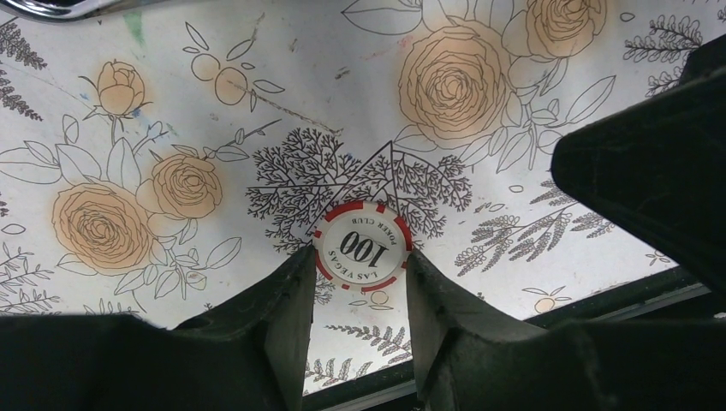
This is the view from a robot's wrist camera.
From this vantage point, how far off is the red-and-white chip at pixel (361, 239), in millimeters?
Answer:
I'd say 148 millimeters.
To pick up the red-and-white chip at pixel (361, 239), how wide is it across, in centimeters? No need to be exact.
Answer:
About 4 centimeters across.
